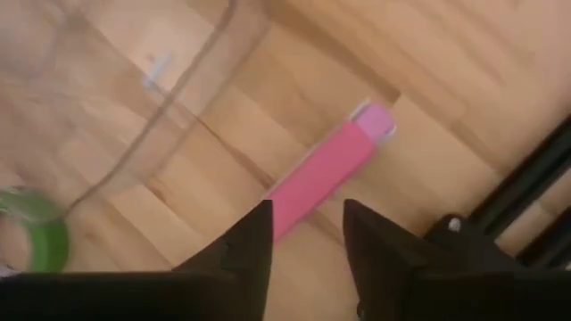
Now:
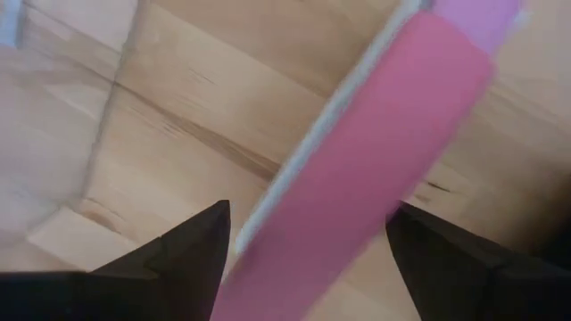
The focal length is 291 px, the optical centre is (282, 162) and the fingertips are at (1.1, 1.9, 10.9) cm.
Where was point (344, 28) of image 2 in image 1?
[323, 117]
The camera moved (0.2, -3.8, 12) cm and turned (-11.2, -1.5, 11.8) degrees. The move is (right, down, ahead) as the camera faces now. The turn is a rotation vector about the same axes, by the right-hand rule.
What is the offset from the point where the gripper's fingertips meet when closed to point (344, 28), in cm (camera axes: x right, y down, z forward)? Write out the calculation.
In image 1: (323, 117)
Lens distortion: small
Without the rotation = (323, 117) rotated by (11.2, 1.5, -11.8) degrees = (316, 47)
Disparity in x = 316 - 344 = -28 px
Pixels from centre = 316 - 282 = 34 px
Depth = (focal length · move right - pixels from centre · move ahead) / disparity = (291 · 0.2 - 34 · 12) / (-28) = (58.2 - 408) / (-28) = -349.8 / (-28) = 12.5 cm
Right of the camera = (x - centre x) · depth / focal length = (344 - 282) · 12.5 / 291 = 2.7 cm
Down from the camera = (y - centre y) · depth / focal length = (28 - 162) · 12.5 / 291 = -5.8 cm
Offset = (right, down, depth) - fingertips = (2.7, -5.8, 12.5) - (1.1, 1.9, 10.9) = (1.6, -7.7, 1.6) cm
Between the fingers? no
